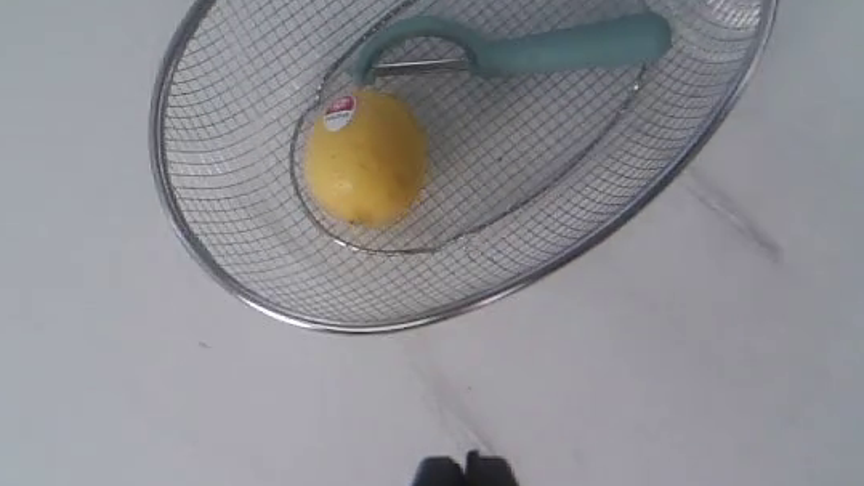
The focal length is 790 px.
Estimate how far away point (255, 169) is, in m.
0.422
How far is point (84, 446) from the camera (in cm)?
40.6
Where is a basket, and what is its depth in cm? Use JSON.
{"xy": [233, 284], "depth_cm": 36.7}
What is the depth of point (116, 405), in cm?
40.9
